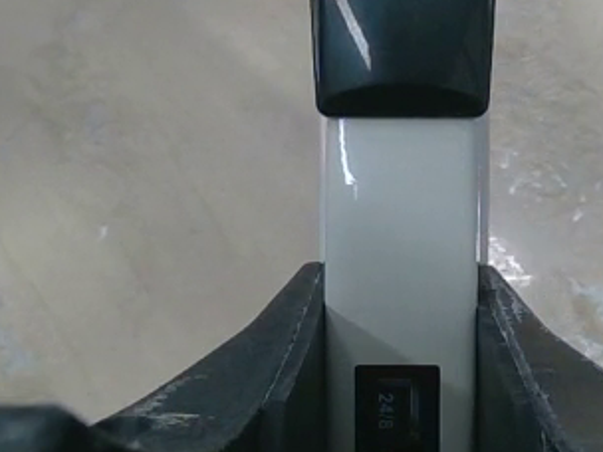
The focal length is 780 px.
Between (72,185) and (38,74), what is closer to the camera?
(72,185)

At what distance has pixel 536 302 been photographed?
0.316 m

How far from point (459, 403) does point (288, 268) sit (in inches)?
9.74

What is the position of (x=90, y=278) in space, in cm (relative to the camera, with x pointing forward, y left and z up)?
(39.7, 10.1, -2.5)

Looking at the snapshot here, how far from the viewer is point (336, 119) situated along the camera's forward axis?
11.5 centimetres

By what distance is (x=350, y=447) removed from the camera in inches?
4.64

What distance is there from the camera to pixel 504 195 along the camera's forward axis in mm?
335

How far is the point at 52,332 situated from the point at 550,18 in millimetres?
281

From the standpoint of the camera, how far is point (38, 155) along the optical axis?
0.434 metres

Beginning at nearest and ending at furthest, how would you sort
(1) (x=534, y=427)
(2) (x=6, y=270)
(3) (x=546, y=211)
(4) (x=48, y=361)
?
1. (1) (x=534, y=427)
2. (3) (x=546, y=211)
3. (4) (x=48, y=361)
4. (2) (x=6, y=270)

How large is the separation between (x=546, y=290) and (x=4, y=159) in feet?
0.966

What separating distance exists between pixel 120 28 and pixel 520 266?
0.260m

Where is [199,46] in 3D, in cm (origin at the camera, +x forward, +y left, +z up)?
(42.1, 5.3, 9.5)

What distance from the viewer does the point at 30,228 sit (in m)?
0.419

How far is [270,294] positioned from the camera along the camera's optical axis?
1.183 feet

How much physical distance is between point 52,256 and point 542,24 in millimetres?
266

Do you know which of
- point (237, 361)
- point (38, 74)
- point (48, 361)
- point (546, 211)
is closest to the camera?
point (237, 361)

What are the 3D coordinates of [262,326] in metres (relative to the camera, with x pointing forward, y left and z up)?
(0.111, 0.005, -0.014)

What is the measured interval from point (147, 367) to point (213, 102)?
0.441 ft

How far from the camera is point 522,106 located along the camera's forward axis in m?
0.346

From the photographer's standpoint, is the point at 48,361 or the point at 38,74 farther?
the point at 38,74

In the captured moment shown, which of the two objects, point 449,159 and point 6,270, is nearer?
point 449,159

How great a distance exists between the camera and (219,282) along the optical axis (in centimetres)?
37.2
